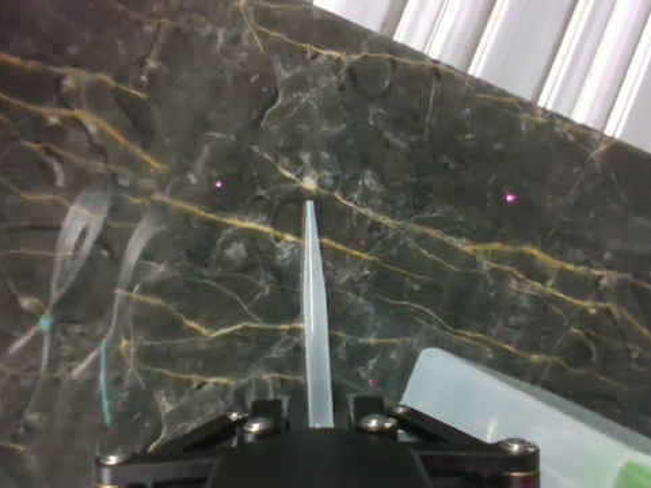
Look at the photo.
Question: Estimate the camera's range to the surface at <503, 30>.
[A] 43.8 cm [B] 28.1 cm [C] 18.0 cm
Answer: B

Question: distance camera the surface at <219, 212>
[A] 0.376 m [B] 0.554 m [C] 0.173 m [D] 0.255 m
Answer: D

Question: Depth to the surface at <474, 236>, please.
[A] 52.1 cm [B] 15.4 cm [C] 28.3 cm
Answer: C

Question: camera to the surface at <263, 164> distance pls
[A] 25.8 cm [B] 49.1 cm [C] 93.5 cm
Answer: A

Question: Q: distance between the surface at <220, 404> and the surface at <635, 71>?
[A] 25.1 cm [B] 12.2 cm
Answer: A

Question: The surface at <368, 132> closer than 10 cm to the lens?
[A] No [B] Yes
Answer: A

